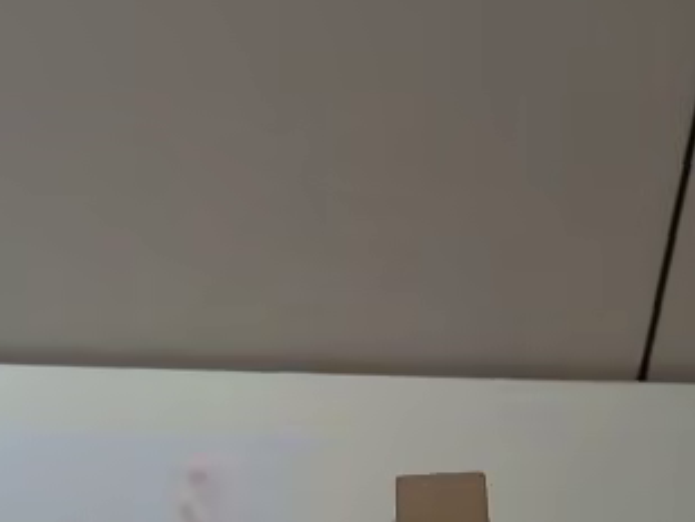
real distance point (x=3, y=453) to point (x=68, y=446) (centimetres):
2.9
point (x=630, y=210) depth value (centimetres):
39.0
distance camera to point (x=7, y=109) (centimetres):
39.7
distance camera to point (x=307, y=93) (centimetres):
37.8
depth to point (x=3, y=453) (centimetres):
40.6
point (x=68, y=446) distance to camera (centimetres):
40.8
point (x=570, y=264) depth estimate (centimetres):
40.8
